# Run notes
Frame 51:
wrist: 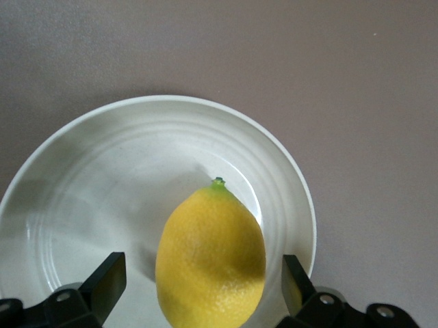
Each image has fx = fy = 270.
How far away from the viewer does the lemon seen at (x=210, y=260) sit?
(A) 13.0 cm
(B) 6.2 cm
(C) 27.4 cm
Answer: (A) 13.0 cm
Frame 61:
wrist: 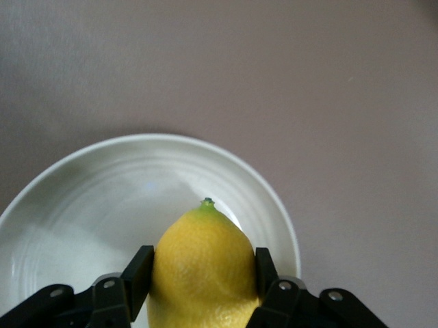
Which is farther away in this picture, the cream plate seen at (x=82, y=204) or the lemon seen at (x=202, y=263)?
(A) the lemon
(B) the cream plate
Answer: (B) the cream plate
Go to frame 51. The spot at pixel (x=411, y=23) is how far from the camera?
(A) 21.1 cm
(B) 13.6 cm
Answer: (A) 21.1 cm
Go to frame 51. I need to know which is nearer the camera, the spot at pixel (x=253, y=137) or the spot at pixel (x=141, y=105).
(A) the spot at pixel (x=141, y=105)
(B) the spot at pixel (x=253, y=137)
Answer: (A) the spot at pixel (x=141, y=105)
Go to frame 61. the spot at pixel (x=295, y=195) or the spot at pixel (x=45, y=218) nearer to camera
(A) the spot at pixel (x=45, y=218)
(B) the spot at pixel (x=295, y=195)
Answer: (A) the spot at pixel (x=45, y=218)
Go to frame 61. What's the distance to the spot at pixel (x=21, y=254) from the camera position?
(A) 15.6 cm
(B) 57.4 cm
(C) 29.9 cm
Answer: (A) 15.6 cm
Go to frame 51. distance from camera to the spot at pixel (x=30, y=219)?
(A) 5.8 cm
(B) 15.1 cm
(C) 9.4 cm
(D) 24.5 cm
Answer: (B) 15.1 cm
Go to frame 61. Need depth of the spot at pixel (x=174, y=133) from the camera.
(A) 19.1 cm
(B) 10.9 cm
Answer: (A) 19.1 cm
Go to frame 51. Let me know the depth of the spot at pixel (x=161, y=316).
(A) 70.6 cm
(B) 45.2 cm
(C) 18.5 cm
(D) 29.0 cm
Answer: (C) 18.5 cm
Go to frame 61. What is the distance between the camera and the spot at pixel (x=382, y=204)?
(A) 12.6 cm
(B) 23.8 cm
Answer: (B) 23.8 cm
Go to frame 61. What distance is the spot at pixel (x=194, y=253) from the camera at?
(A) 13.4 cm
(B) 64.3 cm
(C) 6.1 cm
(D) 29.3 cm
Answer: (A) 13.4 cm
